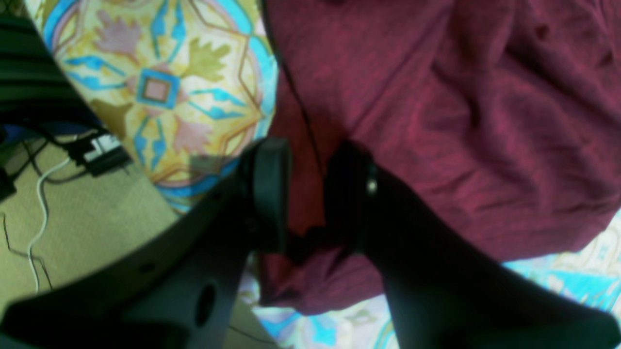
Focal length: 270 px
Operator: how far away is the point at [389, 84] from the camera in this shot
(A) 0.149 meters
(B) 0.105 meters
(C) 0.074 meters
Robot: (B) 0.105 meters
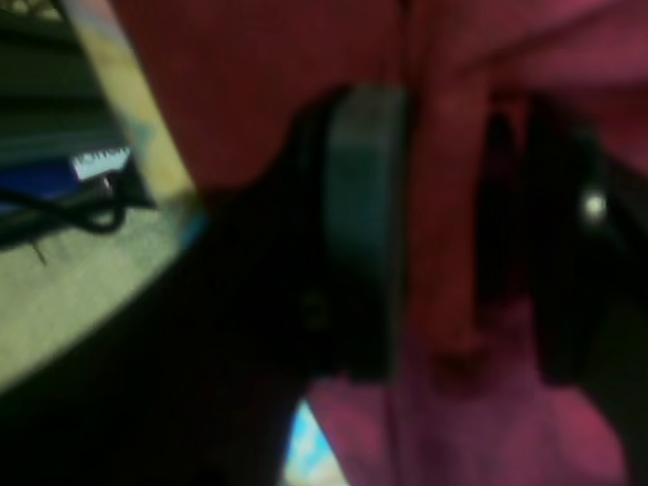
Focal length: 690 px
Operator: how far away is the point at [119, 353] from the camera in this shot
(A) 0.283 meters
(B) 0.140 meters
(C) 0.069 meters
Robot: (C) 0.069 meters
